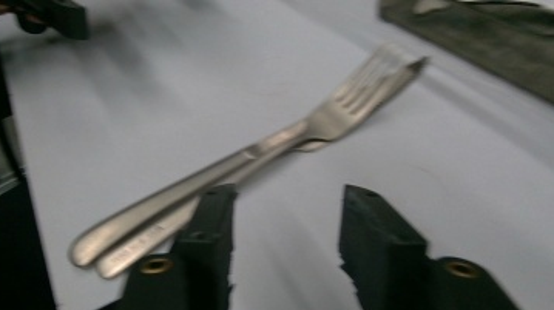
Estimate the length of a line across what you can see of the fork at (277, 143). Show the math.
Physical span ≈ 22.3 cm
Edges: (82, 266), (412, 60)
Apparent span = sqrt((412 - 82)^2 + (266 - 60)^2) = 389 px
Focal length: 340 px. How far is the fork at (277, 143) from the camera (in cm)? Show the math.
Distance = focal length * physical span / apparent span = 340 * 22.3 / 389 = 19.5 cm
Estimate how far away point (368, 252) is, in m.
0.080
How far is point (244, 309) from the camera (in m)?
0.145
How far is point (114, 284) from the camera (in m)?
0.164
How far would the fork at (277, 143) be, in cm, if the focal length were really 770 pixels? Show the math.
Distance = focal length * physical span / apparent span = 770 * 22.3 / 389 = 44.1 cm
